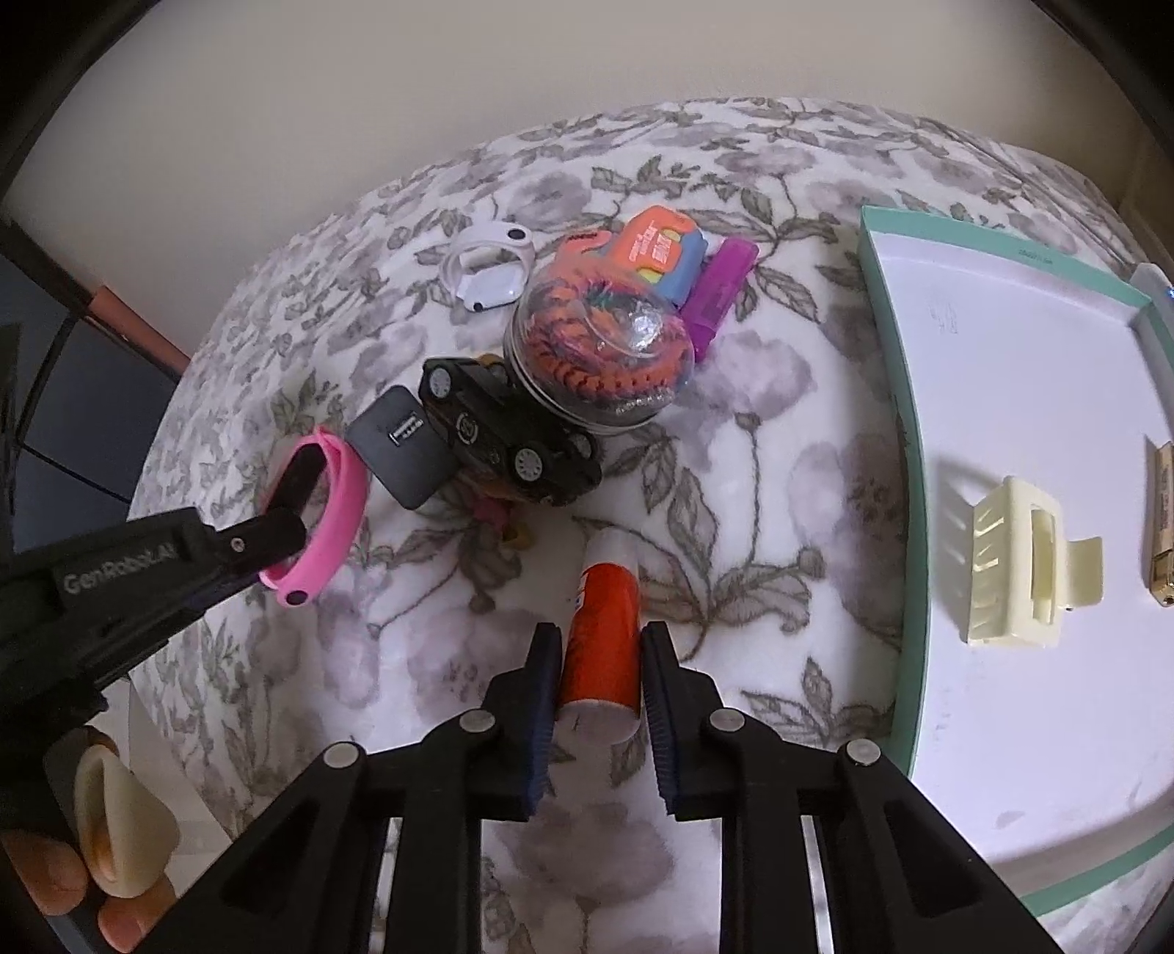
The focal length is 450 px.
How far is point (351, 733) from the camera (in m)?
0.176
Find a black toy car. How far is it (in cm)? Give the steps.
Location: (503, 435)
Opposite edges: (471, 471), (531, 398)
Size in the image = √((531 − 471)² + (471 − 398)²) = 94 px
Physical size ≈ 3.1 cm
Distance from the camera = focal length × physical size ÷ size in the image = 450 × 3.1 ÷ 94 = 14.8 cm
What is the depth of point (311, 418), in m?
0.268
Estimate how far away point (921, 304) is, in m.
0.154
